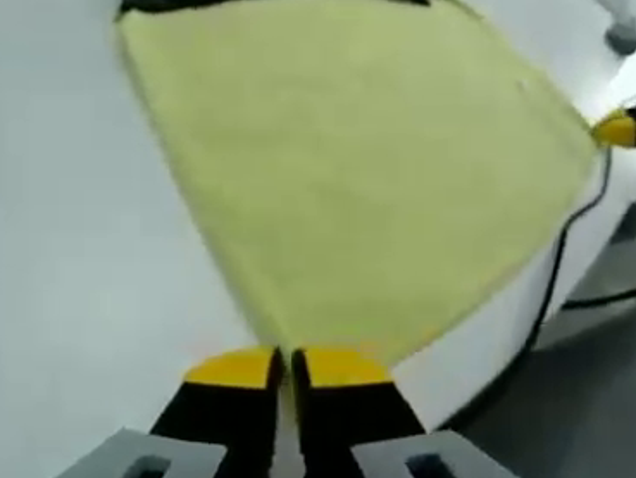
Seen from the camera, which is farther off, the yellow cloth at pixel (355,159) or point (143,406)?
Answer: The farther one is the yellow cloth at pixel (355,159).
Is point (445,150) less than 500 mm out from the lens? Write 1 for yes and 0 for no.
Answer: 1
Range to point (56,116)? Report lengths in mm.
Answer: Maybe 146 mm.
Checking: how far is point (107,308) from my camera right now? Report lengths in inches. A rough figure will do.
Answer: Somewhere near 5 in.
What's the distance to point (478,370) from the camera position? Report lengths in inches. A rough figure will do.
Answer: 6 in or so.
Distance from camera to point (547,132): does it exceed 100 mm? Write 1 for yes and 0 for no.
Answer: 1
